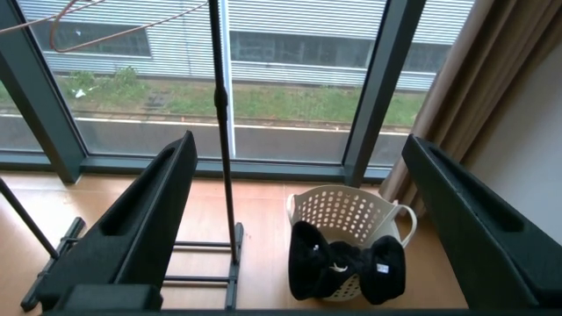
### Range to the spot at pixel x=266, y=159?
Approximately 160 cm.

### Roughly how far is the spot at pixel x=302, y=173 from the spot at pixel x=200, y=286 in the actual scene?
Approximately 75 cm.

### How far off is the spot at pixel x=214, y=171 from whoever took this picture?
Approximately 154 cm.

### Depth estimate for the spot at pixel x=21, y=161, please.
Approximately 149 cm.

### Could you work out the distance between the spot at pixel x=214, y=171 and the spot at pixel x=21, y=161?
Approximately 102 cm.

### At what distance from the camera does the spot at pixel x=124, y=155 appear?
Approximately 156 cm.

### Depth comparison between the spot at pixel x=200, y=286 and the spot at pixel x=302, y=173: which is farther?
The spot at pixel x=302, y=173.

